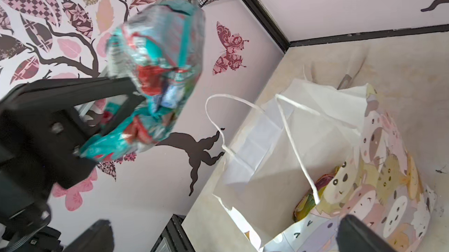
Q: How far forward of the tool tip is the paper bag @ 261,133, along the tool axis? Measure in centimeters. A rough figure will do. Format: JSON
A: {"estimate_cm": 23}
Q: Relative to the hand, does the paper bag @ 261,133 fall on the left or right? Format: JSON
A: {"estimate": "right"}
